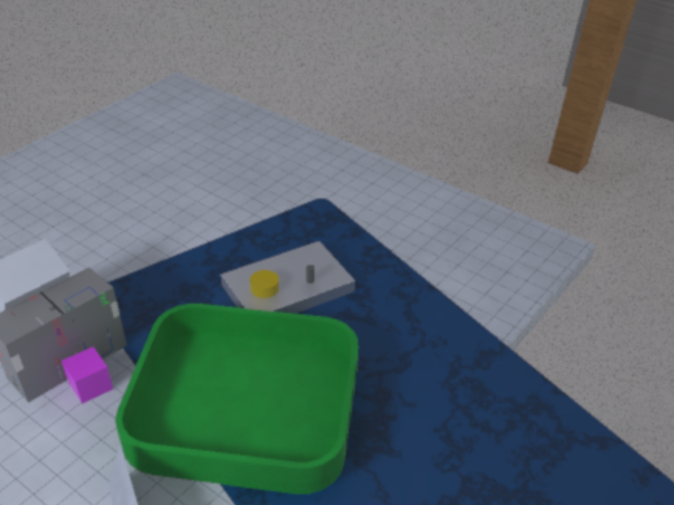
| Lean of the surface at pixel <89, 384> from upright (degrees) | 1 |
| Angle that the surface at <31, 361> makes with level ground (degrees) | 90 |
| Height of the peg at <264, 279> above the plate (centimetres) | 1.5 |
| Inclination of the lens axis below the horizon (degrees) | 39 |
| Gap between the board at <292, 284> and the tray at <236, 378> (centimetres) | 1.1 |
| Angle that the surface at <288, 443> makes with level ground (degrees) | 0 |
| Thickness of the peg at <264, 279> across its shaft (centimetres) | 3.3 |
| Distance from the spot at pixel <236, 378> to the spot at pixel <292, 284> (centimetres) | 14.6 |
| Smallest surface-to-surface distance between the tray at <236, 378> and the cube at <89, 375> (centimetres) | 3.1 |
